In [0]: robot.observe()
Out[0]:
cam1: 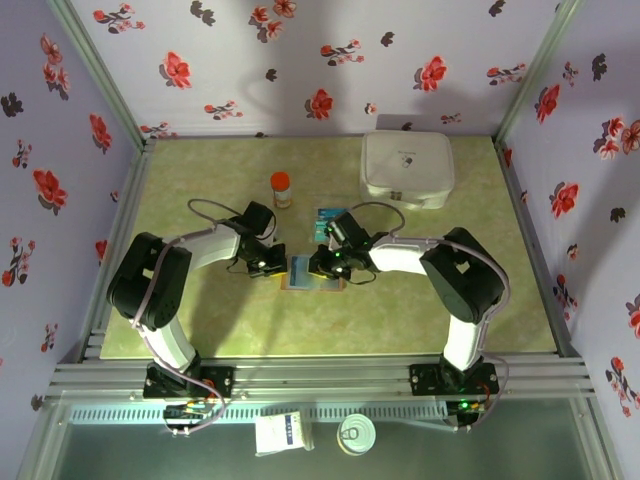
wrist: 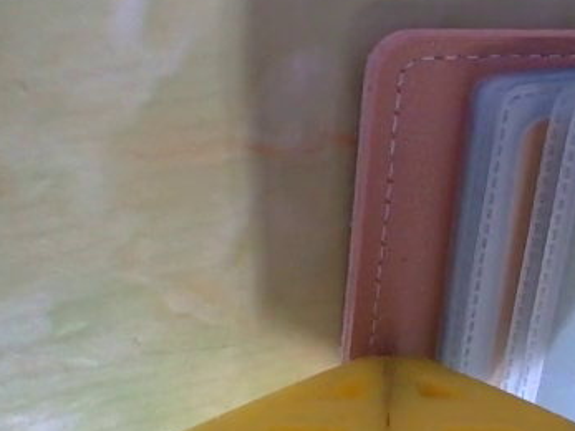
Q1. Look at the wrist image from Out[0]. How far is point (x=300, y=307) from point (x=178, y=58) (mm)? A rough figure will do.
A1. approximately 37mm

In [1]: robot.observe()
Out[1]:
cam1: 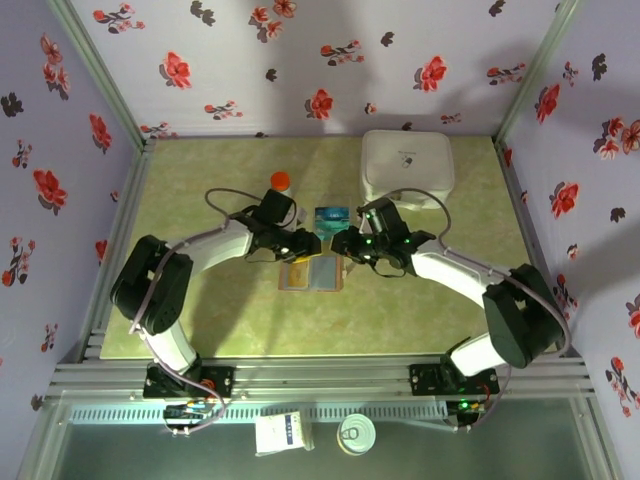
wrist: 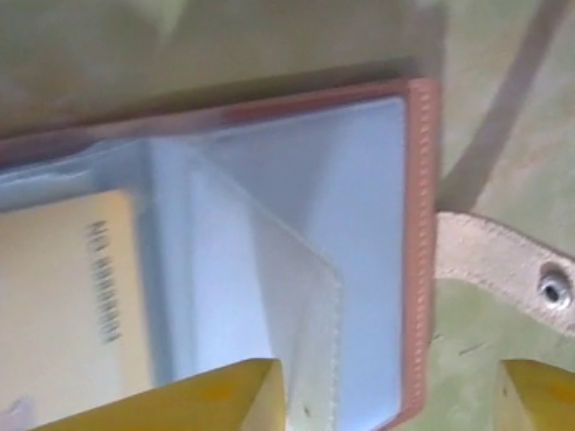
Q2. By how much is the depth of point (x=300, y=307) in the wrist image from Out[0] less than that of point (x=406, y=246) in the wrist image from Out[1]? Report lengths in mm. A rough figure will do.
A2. 83mm

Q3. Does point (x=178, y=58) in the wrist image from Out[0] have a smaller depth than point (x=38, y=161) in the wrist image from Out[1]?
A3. yes

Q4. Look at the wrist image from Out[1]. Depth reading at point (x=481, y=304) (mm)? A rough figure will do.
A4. approximately 214mm

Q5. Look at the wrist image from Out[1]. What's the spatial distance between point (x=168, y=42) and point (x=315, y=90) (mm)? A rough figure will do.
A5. approximately 37mm

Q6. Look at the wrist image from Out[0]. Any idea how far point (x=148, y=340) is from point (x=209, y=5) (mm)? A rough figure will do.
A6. approximately 41mm

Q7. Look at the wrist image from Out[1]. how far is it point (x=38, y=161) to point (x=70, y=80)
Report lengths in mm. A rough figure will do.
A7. approximately 16mm

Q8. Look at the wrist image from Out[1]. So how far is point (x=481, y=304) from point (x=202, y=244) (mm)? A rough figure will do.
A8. approximately 115mm

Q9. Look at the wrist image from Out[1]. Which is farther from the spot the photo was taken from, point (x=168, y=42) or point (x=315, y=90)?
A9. point (x=315, y=90)

